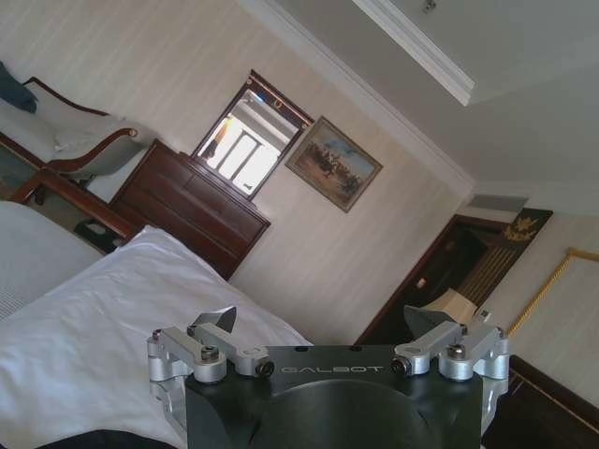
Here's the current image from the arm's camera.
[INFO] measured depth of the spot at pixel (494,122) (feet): 8.9
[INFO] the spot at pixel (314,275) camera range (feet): 12.3
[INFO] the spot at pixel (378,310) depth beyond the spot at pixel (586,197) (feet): 4.4
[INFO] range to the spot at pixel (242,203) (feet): 10.2
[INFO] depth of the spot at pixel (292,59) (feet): 11.2
